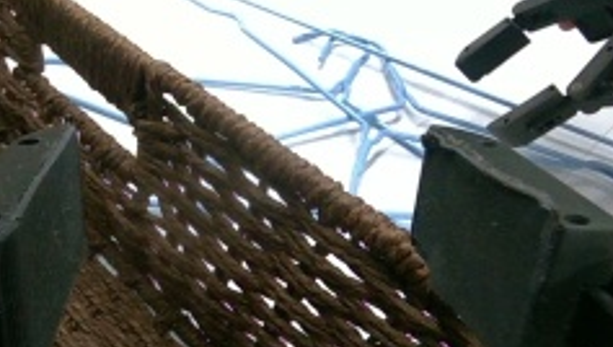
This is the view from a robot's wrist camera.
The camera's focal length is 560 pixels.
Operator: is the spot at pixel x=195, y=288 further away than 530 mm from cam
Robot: nope
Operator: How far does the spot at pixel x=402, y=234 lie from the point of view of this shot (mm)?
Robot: Estimated at 152 mm.
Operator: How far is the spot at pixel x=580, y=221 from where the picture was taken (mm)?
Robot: Looks like 85 mm.
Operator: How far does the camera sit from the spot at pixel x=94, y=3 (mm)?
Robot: It's roughly 432 mm from the lens.
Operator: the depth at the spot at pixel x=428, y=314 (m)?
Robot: It's roughly 0.152 m from the lens.
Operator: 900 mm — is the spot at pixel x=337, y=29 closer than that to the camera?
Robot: yep
